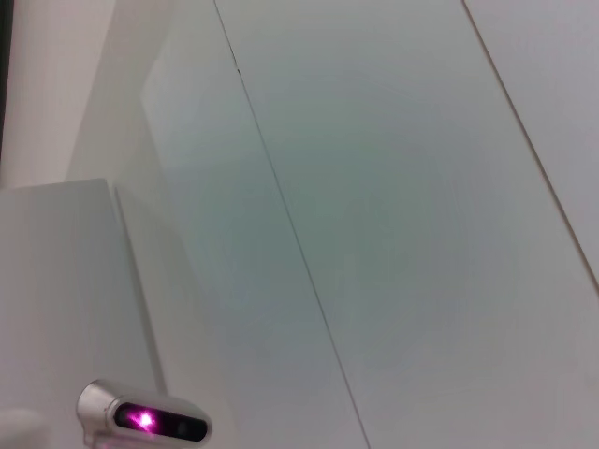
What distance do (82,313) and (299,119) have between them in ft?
2.799

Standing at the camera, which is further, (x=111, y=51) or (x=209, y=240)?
(x=111, y=51)

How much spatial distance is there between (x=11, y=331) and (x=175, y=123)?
61.6 centimetres

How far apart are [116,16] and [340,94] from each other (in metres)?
0.915

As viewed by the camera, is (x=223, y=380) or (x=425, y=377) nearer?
(x=425, y=377)

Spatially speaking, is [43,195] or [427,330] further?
[43,195]

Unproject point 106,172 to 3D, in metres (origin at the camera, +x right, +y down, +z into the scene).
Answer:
(-0.545, -0.147, 1.557)

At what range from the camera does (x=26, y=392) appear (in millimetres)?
1246

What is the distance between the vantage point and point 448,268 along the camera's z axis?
1.875ft

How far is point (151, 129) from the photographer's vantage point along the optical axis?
4.073ft

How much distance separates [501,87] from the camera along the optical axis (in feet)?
1.658

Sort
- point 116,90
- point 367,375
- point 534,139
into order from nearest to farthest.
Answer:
point 534,139, point 367,375, point 116,90

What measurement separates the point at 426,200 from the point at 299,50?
0.294m

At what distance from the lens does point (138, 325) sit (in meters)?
1.379

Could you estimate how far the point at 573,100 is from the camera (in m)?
0.451

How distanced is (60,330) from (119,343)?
0.440 ft

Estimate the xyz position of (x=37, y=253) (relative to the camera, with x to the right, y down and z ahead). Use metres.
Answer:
(-0.643, 0.066, 1.374)

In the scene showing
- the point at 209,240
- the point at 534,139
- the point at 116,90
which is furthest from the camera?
the point at 116,90

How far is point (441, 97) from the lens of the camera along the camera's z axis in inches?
22.15

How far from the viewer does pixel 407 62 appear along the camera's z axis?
1.954 ft

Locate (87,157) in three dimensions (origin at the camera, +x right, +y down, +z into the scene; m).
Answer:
(-0.650, -0.205, 1.700)

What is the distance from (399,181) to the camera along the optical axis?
0.621 meters

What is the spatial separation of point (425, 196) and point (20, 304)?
108.4 centimetres
